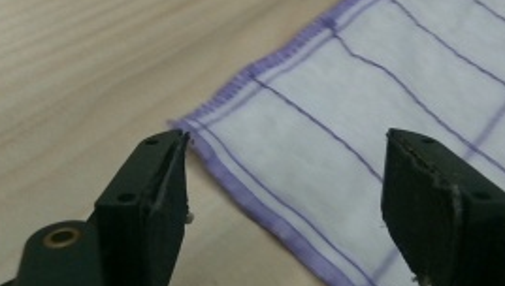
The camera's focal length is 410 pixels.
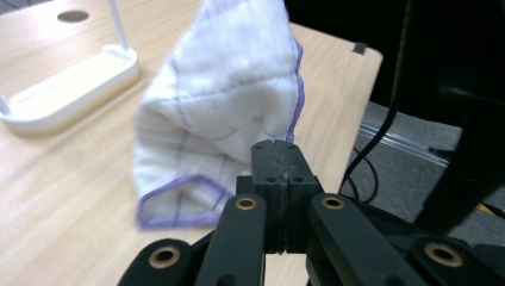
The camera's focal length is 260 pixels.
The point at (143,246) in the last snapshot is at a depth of 8.2 inches.
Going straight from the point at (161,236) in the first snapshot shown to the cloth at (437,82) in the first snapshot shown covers 6.3 inches.
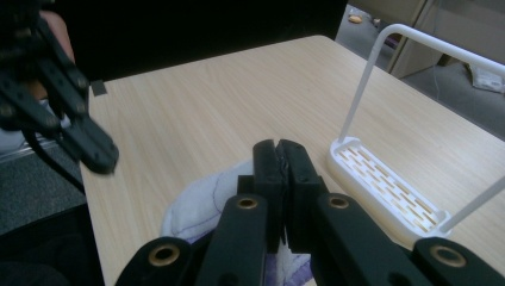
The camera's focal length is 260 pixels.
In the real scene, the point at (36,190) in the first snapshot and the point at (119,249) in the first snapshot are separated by 3.4 inches, point to point.
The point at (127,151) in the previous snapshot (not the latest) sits 10.6 inches from the camera.
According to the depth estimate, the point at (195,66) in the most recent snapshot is 20.7 inches from the camera.
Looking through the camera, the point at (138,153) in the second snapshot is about 8.1 inches away.
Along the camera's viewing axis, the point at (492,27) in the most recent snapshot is 47.8 inches out.
